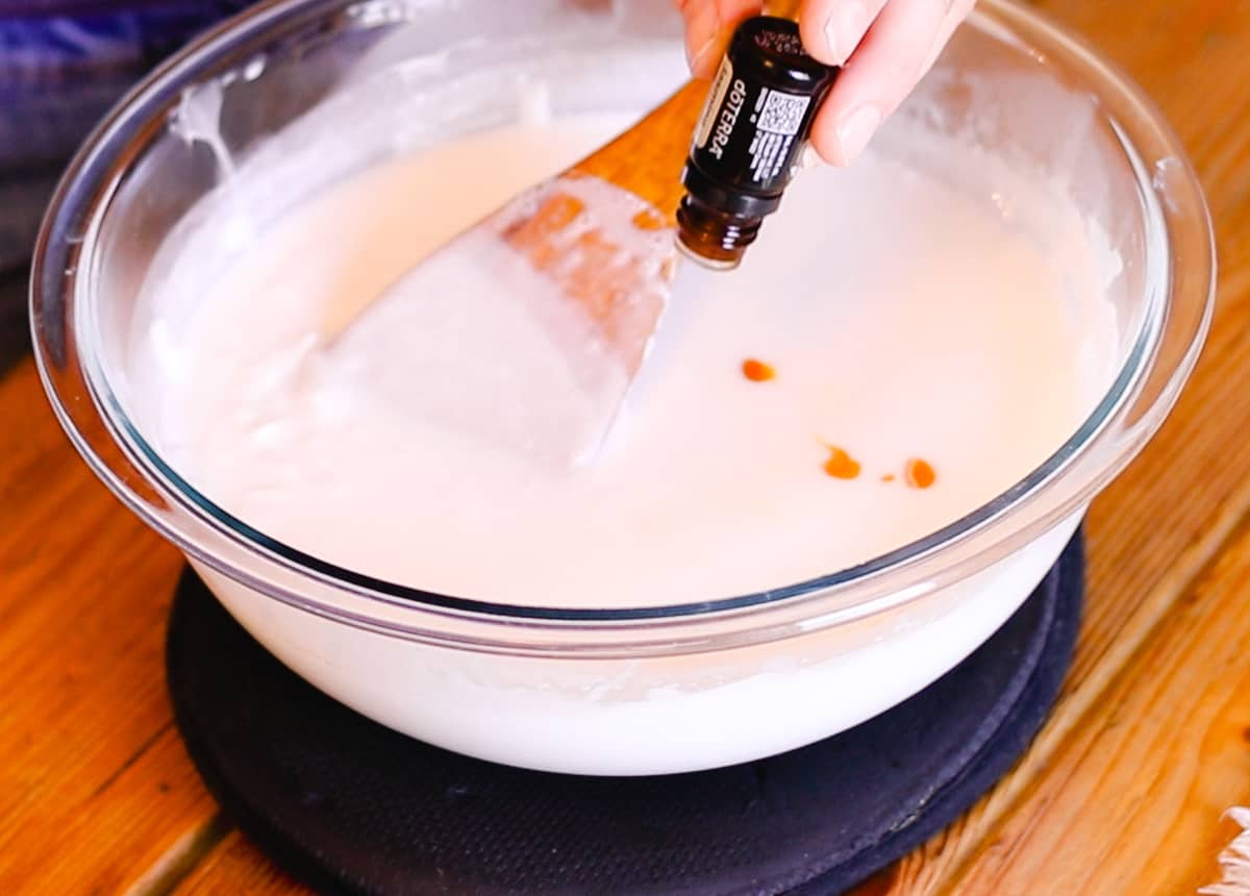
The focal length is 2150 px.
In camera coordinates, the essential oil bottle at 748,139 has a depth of 50 centimeters.
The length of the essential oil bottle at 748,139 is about 6 centimeters.
